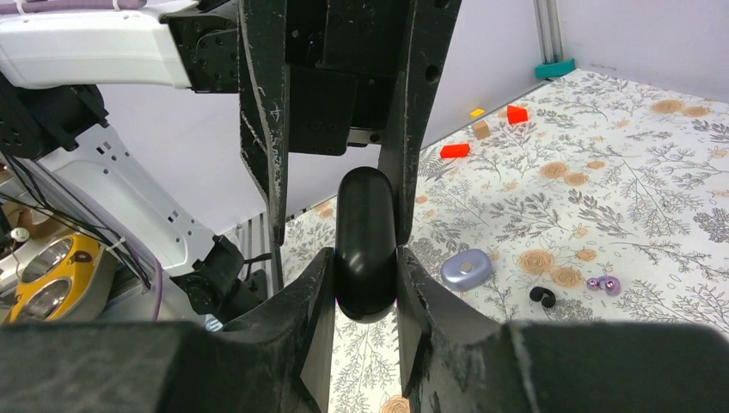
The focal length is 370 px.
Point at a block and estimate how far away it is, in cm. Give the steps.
Position in the image: (454, 151)
Edges: (440, 152), (468, 149)
Apparent span = √((468 − 440)² + (152 − 149)²) = 28 px
Real span ≈ 5.2 cm
Depth = focal length × real span / apparent span = 370 × 5.2 / 28 = 68.7 cm
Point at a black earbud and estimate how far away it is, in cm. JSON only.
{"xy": [540, 294], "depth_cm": 40.7}
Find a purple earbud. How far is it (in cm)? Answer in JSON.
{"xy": [606, 283], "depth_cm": 38.8}
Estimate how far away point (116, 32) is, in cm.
27.7
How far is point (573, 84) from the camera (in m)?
0.721
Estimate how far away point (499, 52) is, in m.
0.802
